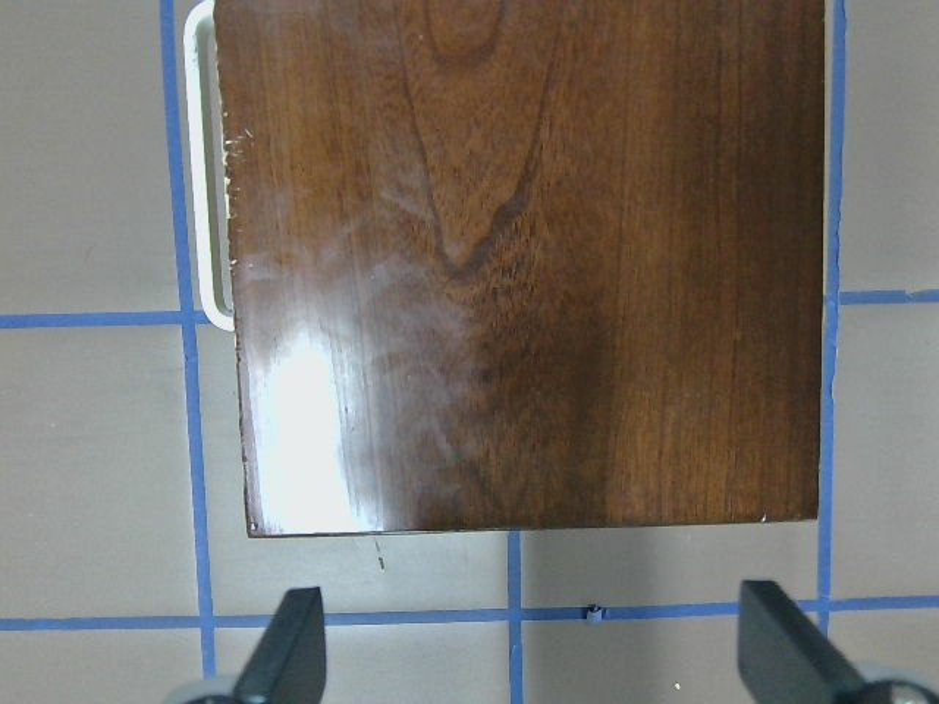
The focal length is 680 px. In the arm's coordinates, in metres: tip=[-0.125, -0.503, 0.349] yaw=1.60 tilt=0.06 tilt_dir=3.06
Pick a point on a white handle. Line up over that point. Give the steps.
White handle: pixel (200, 28)
Spot straight below the gripper: (501, 463)
Gap right in the picture ≈ -0.159 m
Gap up in the picture ≈ 0.231 m
Picture right, in the arm's axes = (cos(yaw), sin(yaw)) = (cos(1.60), sin(1.60)) = (-0.029, 1.000)
Picture up, in the arm's axes = (-sin(yaw), cos(yaw)) = (-1.000, -0.029)
Move = gap right × picture right + gap up × picture up = -0.159 × (-0.029, 1.000) + 0.231 × (-1.000, -0.029) = (-0.226, -0.166) m
Goal = tip + move = (-0.125, -0.503) + (-0.226, -0.166) = (-0.351, -0.669) m
Length of the move = √((-0.226)² + (-0.166)²) = 0.280 m
Lined up to begin with (within 0.02 m)? 0.280 ≥ 0.02, so no
